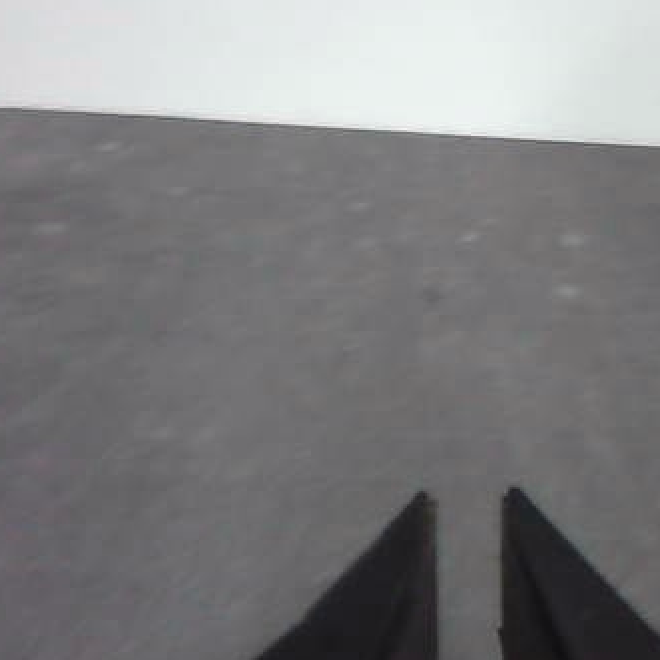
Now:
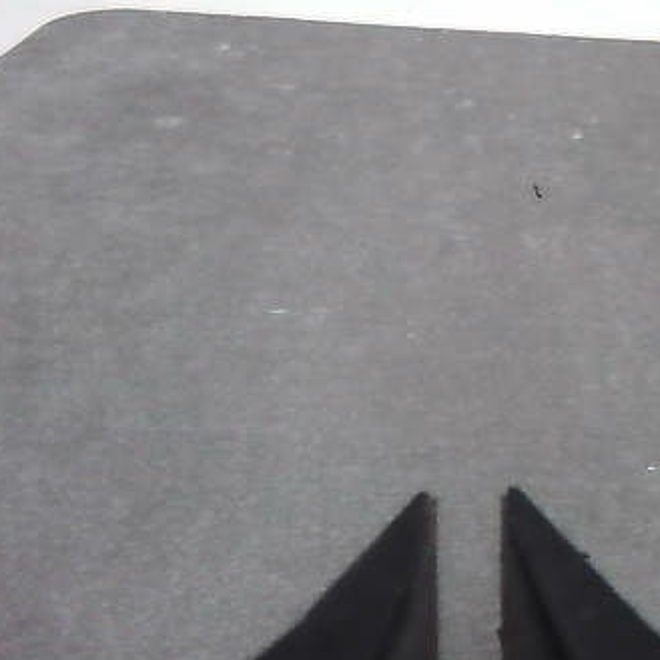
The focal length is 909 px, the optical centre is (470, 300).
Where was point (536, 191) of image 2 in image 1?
[431, 296]
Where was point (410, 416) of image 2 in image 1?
[300, 545]
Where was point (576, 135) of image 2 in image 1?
[470, 237]
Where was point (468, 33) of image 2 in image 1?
[364, 132]
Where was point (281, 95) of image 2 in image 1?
[172, 198]
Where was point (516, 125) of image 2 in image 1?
[411, 227]
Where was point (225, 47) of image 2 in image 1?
[111, 147]
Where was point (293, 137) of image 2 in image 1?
[184, 243]
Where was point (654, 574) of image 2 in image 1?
out of view
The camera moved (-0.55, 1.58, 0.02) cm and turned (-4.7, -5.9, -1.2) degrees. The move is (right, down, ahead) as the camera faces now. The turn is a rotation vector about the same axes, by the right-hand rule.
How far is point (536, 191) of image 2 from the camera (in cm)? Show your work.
In image 1: (431, 296)
Lens distortion: small
With the camera's turn undone = (431, 296) rotated by (4.7, 5.9, 1.2) degrees = (526, 221)
Parallax in y = 221 - 191 = 30 px
Pixels from centre = 221 - 300 = -79 px
Depth = (focal length * move down - pixels from centre * move ahead) / parallax = (909 * 1.58 - (-79) * 0.02) / 30 = (1436.22 - (-1.58)) / 30 = 1437.8 / 30 = 47.9 cm
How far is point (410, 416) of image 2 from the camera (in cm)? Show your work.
In image 1: (300, 545)
Lens distortion: small
With the camera's turn undone = (300, 545) rotated by (4.7, 5.9, 1.2) degrees = (393, 461)
Parallax in y = 461 - 416 = 45 px
Pixels from centre = 461 - 300 = 161 px
Depth = (focal length * move down - pixels from centre * move ahead) / parallax = (909 * 1.58 - 161 * 0.02) / 45 = (1436.22 - 3.22) / 45 = 1433 / 45 = 31.8 cm
